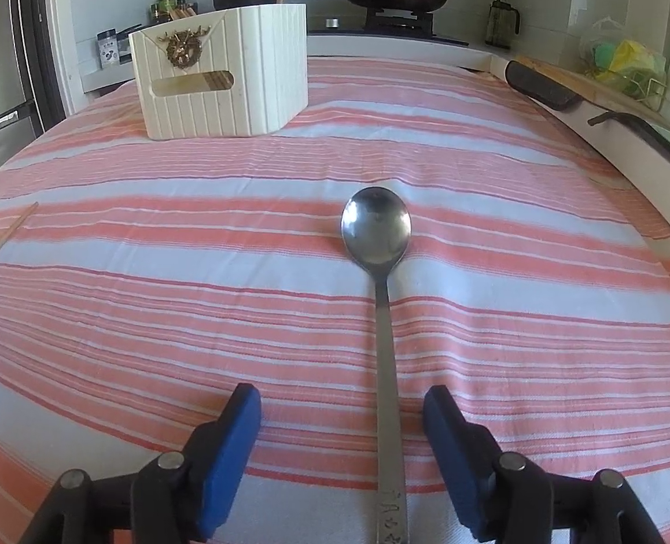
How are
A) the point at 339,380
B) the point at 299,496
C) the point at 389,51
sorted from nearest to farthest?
the point at 299,496, the point at 339,380, the point at 389,51

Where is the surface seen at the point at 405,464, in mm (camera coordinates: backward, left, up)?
(-100, -22, -61)

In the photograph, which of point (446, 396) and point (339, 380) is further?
point (339, 380)

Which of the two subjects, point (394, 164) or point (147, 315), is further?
point (394, 164)

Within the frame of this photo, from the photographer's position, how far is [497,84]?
57.0 centimetres

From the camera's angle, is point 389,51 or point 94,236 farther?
point 389,51

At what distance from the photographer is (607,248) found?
0.190 meters

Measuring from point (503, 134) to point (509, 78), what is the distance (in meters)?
0.328

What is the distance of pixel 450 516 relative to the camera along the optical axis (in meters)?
0.086

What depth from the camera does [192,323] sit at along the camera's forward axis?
0.479 ft

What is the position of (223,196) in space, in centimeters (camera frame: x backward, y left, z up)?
(-22.8, 7.5, 5.2)

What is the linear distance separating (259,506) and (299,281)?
0.335 feet

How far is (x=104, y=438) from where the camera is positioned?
0.334 ft

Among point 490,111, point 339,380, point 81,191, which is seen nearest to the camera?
point 339,380

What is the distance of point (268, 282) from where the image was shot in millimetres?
166

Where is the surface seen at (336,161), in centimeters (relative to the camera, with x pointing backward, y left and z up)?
(-26.1, -0.1, 8.4)

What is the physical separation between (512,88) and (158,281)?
0.684m

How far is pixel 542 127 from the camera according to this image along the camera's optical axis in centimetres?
38.3

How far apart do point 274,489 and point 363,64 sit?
69.2 cm

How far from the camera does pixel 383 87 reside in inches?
17.18

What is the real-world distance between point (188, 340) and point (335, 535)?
0.097 m

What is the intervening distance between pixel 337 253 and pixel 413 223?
4.9cm

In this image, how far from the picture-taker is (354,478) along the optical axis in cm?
9.8
